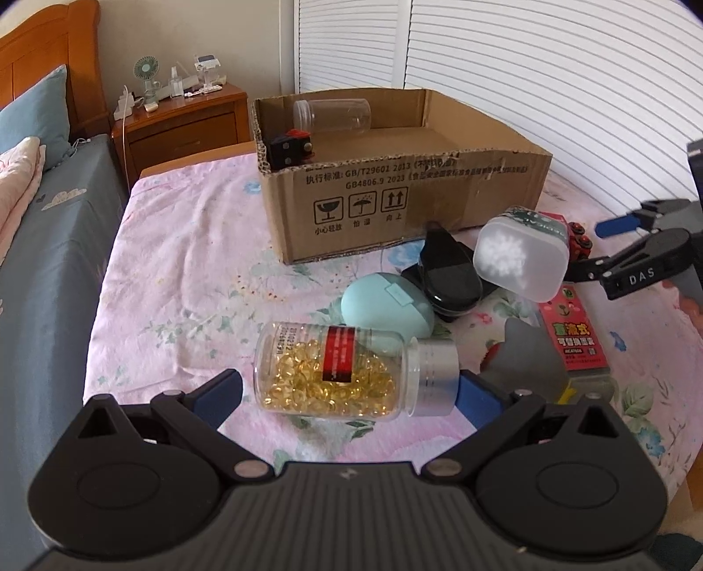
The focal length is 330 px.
Report the point-to-point distance between the pink-red packet at column 576, row 330 and the open cardboard box at column 396, row 185. In cm, please. Roughly is fine. Answer in a sentence. The pink-red packet at column 576, row 330 and the open cardboard box at column 396, row 185 sit about 17 centimeters from each other.
What depth does the camera see the black-red toy at column 290, row 147 at? In cm, please. Roughly is fine. Answer in a sentence. From where the picture was taken, the black-red toy at column 290, row 147 is about 30 centimeters away.
Give me the depth of the surface at column 309, row 120. In cm, please. Roughly is fine. Answer in a sentence. The depth of the surface at column 309, row 120 is 34 centimeters.
What is the distance between the camera and the black case at column 451, row 272? In cm, please. Roughly is fine. Answer in a sentence. The camera is separated from the black case at column 451, row 272 by 21 centimeters.
Let me know the depth of the nightstand at column 180, row 119. In cm, please. Roughly is fine. Answer in a sentence. Along the camera's viewing axis, the nightstand at column 180, row 119 is 85 centimeters out.
So how far away from us is the open cardboard box at column 396, row 185 in this picture? In cm, please. Roughly is fine. Answer in a sentence. The open cardboard box at column 396, row 185 appears at a camera distance of 22 centimeters.
Give the depth of the pink-red packet at column 576, row 330 relative to the camera. In cm, please. Roughly is fine. Answer in a sentence. The scene depth at the pink-red packet at column 576, row 330 is 19 centimeters.
